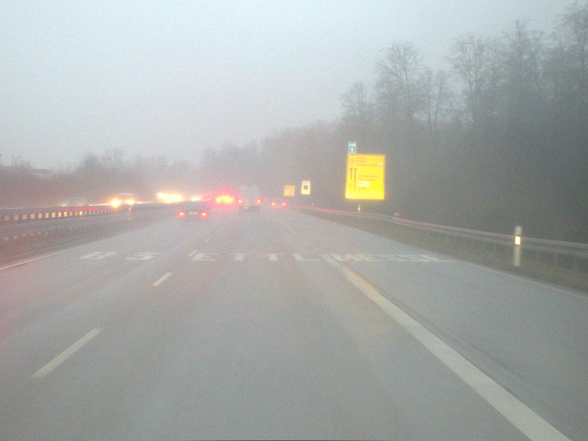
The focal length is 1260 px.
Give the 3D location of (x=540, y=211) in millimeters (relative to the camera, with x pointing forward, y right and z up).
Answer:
(29818, 5816, 209)

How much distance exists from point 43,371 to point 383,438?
402 centimetres

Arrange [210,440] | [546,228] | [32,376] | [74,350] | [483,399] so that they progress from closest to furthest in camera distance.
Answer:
[210,440]
[483,399]
[32,376]
[74,350]
[546,228]

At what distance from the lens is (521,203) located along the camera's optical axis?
2993 cm

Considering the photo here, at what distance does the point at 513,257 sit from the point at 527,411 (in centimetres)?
2144

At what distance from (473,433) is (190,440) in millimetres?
1852

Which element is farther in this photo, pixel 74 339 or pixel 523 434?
pixel 74 339

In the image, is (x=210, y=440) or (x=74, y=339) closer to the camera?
(x=210, y=440)

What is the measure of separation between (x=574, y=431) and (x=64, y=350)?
541cm

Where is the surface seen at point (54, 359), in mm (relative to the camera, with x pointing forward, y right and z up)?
(11772, -2247, -1289)

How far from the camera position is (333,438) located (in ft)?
26.3

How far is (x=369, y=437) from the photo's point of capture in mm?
7956

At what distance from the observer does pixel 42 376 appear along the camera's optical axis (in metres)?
10.9

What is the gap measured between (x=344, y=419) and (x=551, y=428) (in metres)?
1.40

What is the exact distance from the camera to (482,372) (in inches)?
430

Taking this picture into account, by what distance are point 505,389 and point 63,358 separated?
13.8 feet

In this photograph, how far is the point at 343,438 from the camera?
789 cm

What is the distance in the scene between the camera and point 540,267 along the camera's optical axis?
29.9 metres

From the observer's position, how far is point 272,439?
7971 mm

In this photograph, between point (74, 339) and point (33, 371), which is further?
point (74, 339)

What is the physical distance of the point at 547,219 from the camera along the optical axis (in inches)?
1173

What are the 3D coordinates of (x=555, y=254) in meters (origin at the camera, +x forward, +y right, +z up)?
(29.76, 6.17, -0.79)

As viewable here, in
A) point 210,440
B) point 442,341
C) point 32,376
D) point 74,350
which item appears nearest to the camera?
point 210,440
